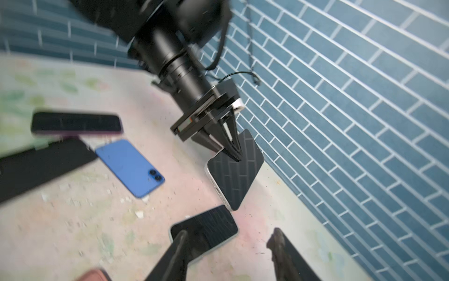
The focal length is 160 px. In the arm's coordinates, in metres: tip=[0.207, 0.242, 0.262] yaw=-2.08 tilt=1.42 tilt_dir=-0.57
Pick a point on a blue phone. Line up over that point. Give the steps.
Blue phone: at (136, 173)
Going straight down, the gripper lands: below the image
Error right in the image ≈ -0.122 m
Error up in the image ≈ 0.207 m
Image right, in the arm's axes = (cos(yaw), sin(yaw)) = (cos(-2.08), sin(-2.08)) = (-0.487, -0.873)
Image up, in the arm's axes = (-sin(yaw), cos(yaw)) = (0.873, -0.487)
Move = error right × image right + error up × image up = -0.122 × (-0.487, -0.873) + 0.207 × (0.873, -0.487) = (0.240, 0.006) m
Target = tip + move = (0.207, 0.242) + (0.240, 0.006) = (0.447, 0.248) m
Distance to move = √(0.240² + 0.006²) = 0.240 m
Lined up before moving (within 0.02 m)? 0.240 ≥ 0.02, so no
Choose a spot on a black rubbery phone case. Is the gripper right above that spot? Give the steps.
Black rubbery phone case: at (61, 153)
Going straight down, the gripper lands: below the image
Error right in the image ≈ -0.258 m
Error up in the image ≈ 0.199 m
Image right, in the arm's axes = (cos(yaw), sin(yaw)) = (cos(-2.08), sin(-2.08)) = (-0.487, -0.873)
Image up, in the arm's axes = (-sin(yaw), cos(yaw)) = (0.873, -0.487)
Move = error right × image right + error up × image up = -0.258 × (-0.487, -0.873) + 0.199 × (0.873, -0.487) = (0.299, 0.128) m
Target = tip + move = (0.207, 0.242) + (0.299, 0.128) = (0.506, 0.370) m
Distance to move = √(0.299² + 0.128²) = 0.325 m
Lined up (within 0.02 m)? 0.325 ≥ 0.02, so no
